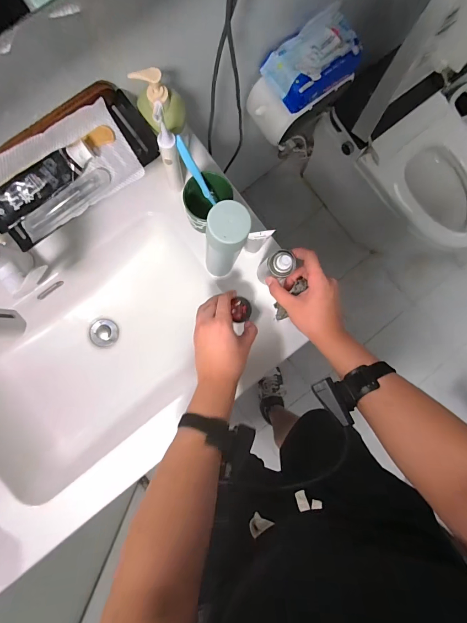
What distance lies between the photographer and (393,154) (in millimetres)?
1124

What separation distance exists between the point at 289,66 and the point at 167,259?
1.491 ft

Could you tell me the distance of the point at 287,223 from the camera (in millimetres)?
1459

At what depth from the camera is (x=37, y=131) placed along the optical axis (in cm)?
43.1

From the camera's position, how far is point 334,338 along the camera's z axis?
18.57 inches

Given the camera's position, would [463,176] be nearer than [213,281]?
No

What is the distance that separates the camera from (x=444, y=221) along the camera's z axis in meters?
1.16

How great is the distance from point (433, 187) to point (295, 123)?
710 mm

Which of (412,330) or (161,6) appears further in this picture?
(412,330)

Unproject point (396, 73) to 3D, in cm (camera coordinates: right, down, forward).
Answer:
(38.9, -57.0, 76.0)

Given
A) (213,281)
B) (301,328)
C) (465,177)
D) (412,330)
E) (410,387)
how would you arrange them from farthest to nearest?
(412,330) → (465,177) → (213,281) → (301,328) → (410,387)

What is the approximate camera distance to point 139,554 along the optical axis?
0.31 meters

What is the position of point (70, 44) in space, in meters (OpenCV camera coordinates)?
(-0.231, -0.378, 0.448)

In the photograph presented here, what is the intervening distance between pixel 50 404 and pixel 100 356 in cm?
13.4

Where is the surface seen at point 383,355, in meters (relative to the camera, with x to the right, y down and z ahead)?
(0.740, 0.215, 1.587)

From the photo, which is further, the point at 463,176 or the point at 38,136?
the point at 463,176

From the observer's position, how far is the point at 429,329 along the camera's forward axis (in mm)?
1533

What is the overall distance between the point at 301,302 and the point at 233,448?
0.767ft

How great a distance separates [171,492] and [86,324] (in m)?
0.47

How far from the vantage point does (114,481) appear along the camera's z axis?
597 millimetres

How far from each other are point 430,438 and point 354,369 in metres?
0.12

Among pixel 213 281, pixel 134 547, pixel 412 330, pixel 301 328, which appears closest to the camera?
pixel 134 547

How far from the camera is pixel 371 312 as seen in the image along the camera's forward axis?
1.41m
